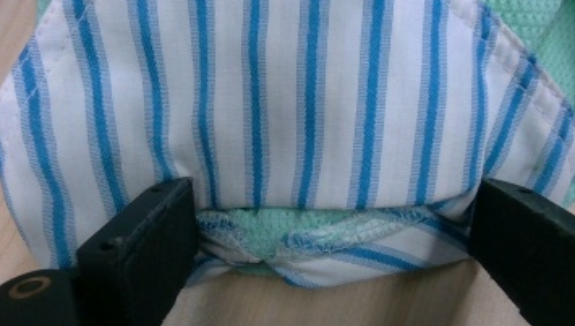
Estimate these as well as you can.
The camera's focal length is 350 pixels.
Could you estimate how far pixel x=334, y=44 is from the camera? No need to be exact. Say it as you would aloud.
eight centimetres
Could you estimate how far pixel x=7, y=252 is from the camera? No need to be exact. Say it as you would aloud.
eleven centimetres
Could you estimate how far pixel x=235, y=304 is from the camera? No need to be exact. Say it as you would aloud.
ten centimetres
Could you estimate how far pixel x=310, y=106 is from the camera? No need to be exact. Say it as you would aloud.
eight centimetres
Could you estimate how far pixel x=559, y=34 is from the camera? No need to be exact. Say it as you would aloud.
nine centimetres
